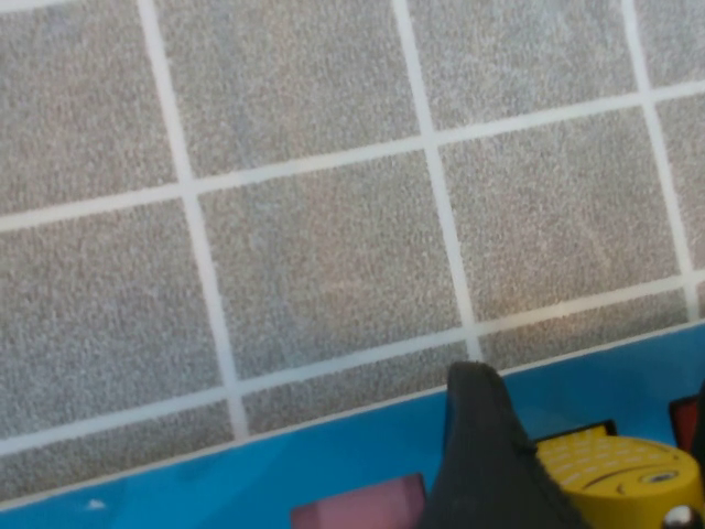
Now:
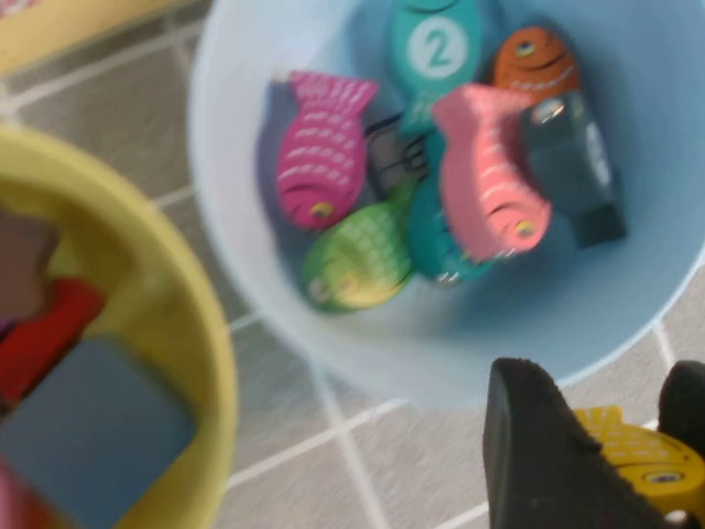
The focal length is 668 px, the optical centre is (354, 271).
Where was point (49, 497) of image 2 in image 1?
out of view
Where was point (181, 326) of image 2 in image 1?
out of view
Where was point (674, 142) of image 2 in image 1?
out of view
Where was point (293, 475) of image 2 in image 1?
out of view
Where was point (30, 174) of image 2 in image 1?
out of view
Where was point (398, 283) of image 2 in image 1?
out of view
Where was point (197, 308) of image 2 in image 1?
out of view
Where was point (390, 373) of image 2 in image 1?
out of view
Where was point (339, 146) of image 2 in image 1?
out of view
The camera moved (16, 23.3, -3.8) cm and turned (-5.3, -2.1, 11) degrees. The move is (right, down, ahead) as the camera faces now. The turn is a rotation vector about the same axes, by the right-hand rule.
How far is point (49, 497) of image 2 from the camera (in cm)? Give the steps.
Match in image 1: out of view, so can't triangulate
Depth ≈ 14.9 cm
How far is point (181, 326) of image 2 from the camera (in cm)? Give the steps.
Match in image 1: out of view, so can't triangulate
Depth ≈ 17.8 cm
